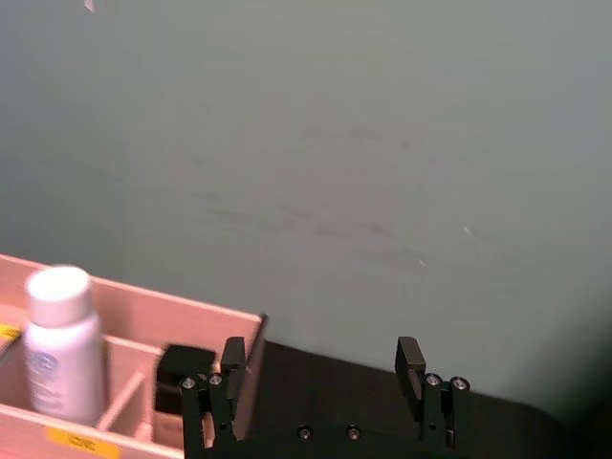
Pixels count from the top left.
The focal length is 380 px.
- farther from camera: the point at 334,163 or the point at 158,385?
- the point at 334,163
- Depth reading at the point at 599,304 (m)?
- 0.434 metres
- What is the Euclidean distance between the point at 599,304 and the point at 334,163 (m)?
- 0.350 metres
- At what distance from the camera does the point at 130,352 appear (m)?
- 0.287 metres
